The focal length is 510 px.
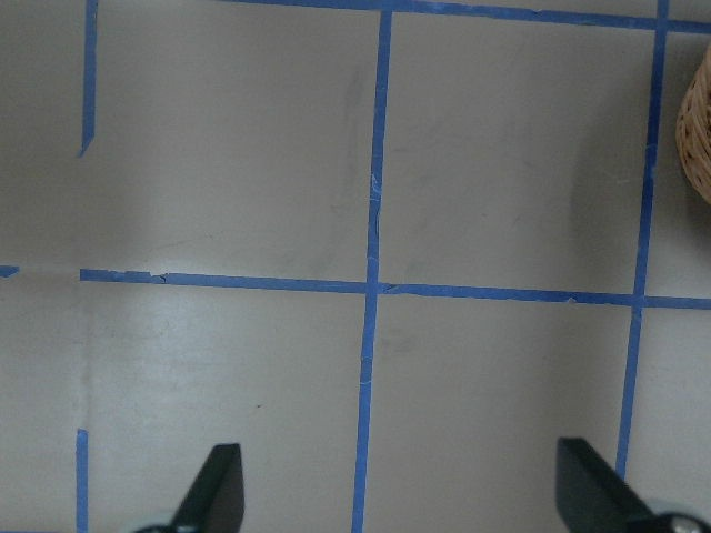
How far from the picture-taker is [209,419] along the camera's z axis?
45.1cm

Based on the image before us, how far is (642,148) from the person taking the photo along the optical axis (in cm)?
44.4

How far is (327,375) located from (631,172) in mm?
319

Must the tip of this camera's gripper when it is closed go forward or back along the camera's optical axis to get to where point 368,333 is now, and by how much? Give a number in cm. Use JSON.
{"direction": "forward", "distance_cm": 29.1}

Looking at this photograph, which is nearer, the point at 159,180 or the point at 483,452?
the point at 159,180

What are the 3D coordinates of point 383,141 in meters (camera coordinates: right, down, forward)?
(0.018, -0.103, 0.436)

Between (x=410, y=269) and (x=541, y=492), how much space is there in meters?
0.24

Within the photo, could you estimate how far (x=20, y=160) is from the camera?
42.7 centimetres

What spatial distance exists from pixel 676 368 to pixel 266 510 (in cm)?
39.1

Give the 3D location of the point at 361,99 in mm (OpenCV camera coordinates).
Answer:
(0, -138, 433)

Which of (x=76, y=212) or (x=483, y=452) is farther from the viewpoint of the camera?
(x=483, y=452)

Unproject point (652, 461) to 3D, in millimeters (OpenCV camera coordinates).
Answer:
(267, 183, 470)

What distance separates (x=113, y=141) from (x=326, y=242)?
196 mm

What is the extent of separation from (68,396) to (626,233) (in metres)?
0.51

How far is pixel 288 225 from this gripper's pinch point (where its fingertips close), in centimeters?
30.4

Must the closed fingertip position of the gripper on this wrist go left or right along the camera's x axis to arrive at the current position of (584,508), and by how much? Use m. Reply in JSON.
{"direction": "right", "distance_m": 0.044}

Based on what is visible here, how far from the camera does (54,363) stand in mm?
442

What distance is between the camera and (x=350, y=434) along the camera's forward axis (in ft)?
1.50

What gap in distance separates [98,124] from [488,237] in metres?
0.34

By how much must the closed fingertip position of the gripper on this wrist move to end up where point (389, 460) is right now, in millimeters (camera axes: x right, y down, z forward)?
(14, 117, 301)

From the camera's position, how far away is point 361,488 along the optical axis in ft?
1.52

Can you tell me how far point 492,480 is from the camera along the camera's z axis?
0.47 m

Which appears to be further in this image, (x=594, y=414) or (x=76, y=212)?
(x=594, y=414)

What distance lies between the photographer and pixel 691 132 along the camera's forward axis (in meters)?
0.41

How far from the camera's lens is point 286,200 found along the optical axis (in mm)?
438
